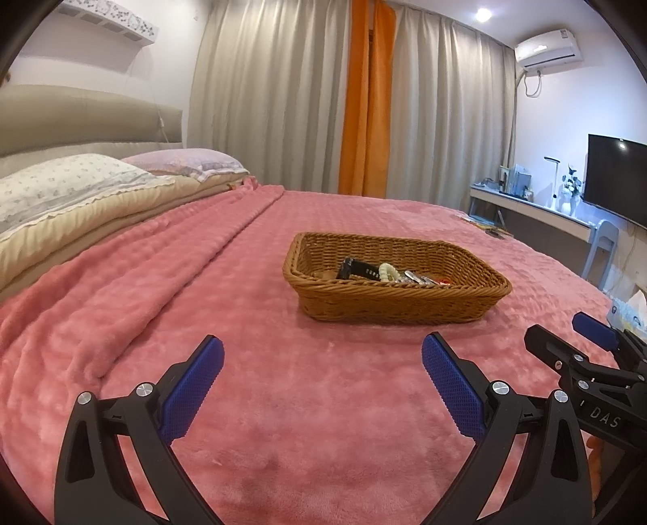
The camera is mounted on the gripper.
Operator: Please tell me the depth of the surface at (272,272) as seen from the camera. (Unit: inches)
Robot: Roughly 15.0 in from the viewpoint.
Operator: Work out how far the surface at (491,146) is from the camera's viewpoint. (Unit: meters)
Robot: The camera is 1.819 m from the surface at (491,146).
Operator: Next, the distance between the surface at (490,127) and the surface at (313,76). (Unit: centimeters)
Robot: 174.0 cm
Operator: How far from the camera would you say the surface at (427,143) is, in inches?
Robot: I'd estimate 73.4 in.
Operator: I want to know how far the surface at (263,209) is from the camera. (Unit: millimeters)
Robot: Estimated at 798 mm.
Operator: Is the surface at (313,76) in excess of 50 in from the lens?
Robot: yep
